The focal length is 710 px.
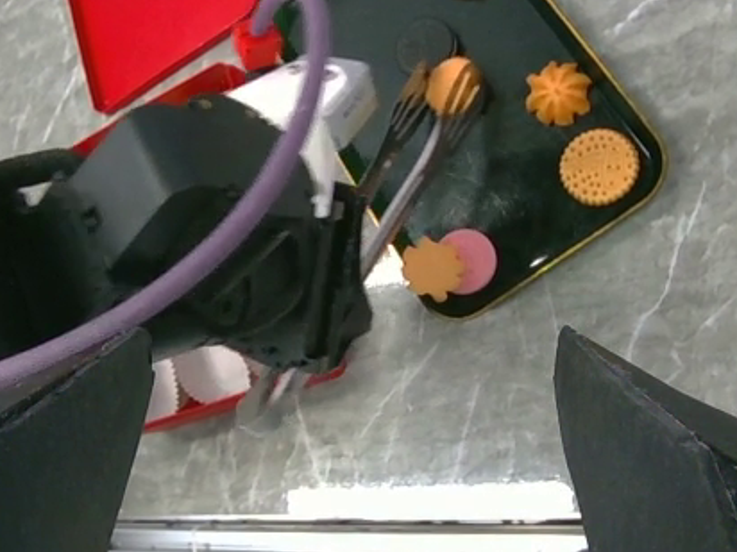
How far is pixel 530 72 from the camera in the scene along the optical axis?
0.474 metres

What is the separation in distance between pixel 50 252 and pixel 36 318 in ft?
0.076

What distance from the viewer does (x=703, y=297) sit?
41.8 cm

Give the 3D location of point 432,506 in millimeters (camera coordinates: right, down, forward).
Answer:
(44, 159, 487)

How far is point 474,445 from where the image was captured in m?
0.476

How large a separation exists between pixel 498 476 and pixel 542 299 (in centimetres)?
12.1

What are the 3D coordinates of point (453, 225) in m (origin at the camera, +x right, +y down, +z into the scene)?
(0.060, -0.035, 0.491)

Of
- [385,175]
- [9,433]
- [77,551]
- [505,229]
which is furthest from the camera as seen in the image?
[385,175]

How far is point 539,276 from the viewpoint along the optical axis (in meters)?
0.455

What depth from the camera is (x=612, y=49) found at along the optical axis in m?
0.454

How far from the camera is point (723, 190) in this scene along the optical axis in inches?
16.45

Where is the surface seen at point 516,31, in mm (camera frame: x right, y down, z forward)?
(103, -170, 482)

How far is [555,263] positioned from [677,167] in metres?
0.095

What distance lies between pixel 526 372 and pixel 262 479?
22.9 centimetres

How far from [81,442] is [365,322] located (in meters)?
0.315

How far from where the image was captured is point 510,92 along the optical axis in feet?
1.574

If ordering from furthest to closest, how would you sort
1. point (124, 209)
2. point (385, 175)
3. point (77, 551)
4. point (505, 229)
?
point (385, 175), point (505, 229), point (124, 209), point (77, 551)

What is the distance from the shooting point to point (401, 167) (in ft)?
1.685

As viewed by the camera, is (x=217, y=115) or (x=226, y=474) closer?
(x=217, y=115)

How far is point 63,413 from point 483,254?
0.386 meters

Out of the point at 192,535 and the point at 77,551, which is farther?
the point at 192,535

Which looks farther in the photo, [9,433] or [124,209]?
[124,209]

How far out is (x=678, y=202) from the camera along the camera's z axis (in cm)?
42.9
